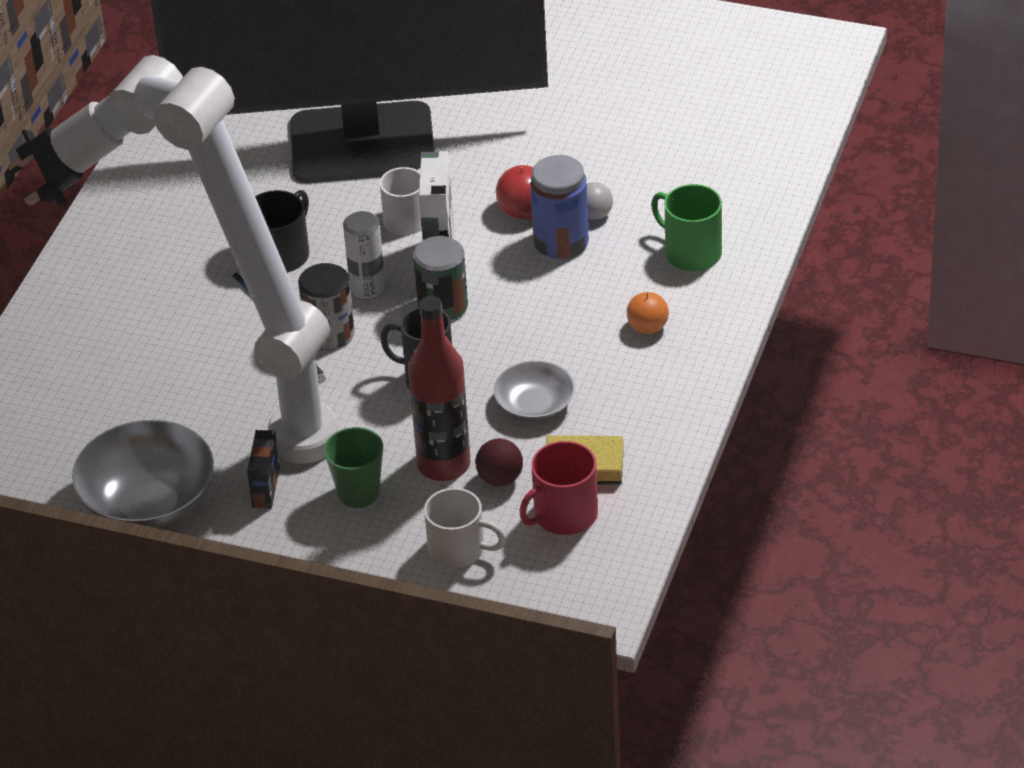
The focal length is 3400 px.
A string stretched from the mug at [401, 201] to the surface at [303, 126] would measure 1.0 feet.
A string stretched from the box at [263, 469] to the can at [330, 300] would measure 1.1 feet.
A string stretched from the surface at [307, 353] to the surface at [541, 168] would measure 1.8 feet.
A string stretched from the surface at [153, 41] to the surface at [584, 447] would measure 7.3 feet.
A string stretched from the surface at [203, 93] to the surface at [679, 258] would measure 3.0 feet.
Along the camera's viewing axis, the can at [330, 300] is 16.0 feet out.
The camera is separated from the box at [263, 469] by 15.3 feet.
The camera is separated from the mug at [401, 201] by 16.6 feet.
